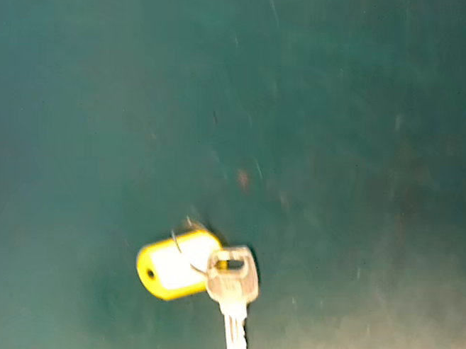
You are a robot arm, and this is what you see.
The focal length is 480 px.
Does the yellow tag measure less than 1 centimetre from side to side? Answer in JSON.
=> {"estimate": false}
